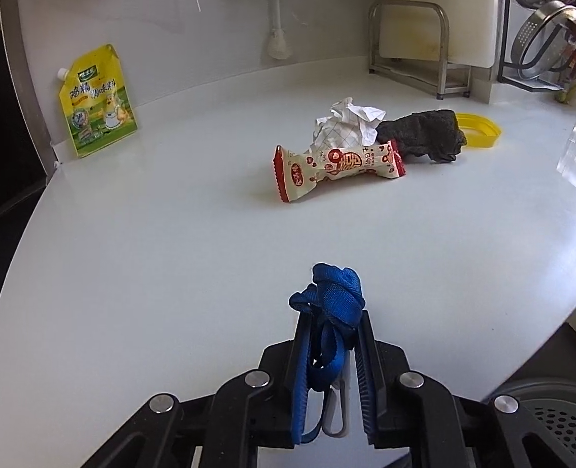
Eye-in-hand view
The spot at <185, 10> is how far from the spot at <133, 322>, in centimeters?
51.1 cm

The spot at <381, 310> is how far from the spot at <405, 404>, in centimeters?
10.5 cm

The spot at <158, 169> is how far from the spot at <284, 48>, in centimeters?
35.0 cm

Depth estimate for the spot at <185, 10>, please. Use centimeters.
42.3 cm

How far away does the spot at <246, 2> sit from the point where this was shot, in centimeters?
44.8 cm

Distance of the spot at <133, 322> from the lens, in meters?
0.189 m

